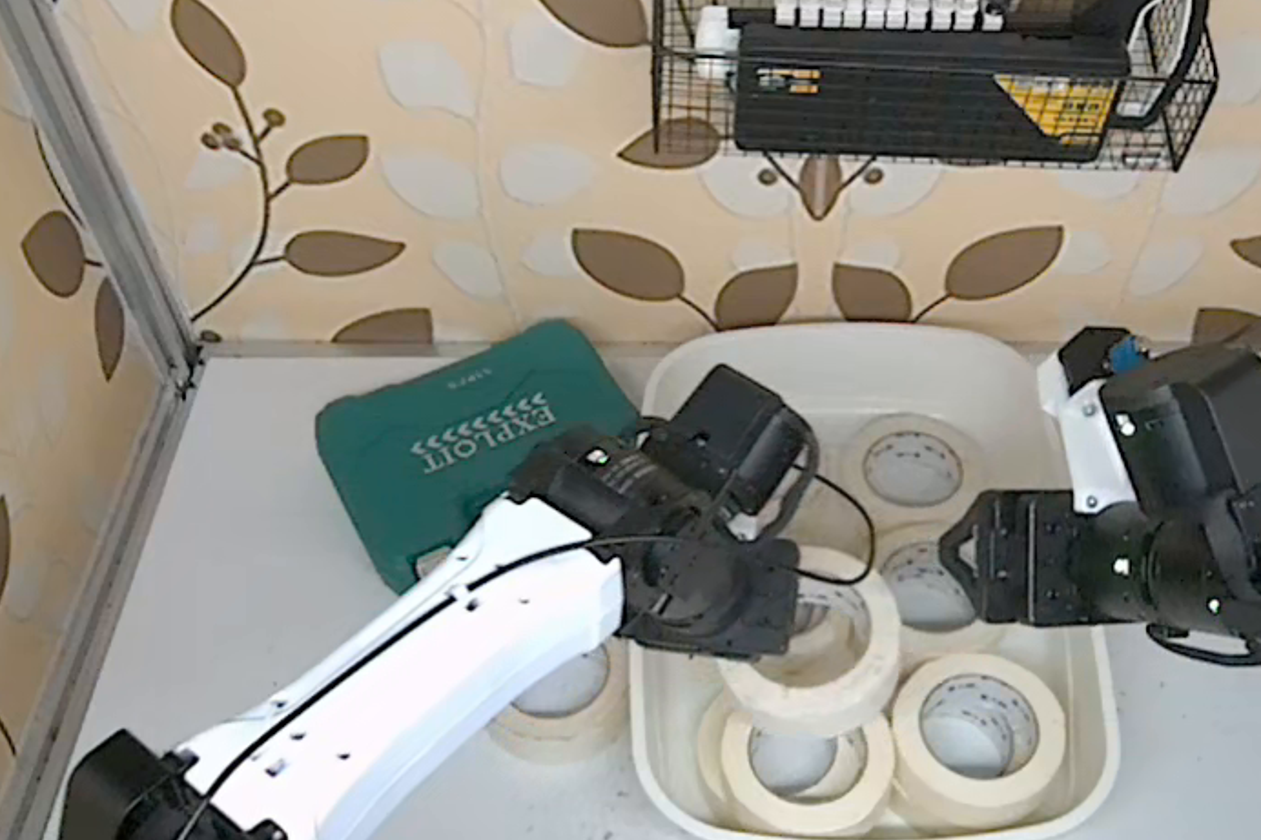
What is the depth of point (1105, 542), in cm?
63.5
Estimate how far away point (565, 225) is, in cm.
116.1
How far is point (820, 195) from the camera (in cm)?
114.3
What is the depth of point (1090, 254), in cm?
118.7
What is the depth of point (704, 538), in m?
0.596
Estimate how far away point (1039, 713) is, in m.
0.912
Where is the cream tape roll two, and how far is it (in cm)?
(977, 804), 88.0 cm
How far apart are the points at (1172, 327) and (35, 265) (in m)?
0.976
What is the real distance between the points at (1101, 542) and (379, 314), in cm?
81.2
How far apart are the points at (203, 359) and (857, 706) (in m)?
0.780
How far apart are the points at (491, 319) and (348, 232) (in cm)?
15.0
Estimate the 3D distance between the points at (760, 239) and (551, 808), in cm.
51.9
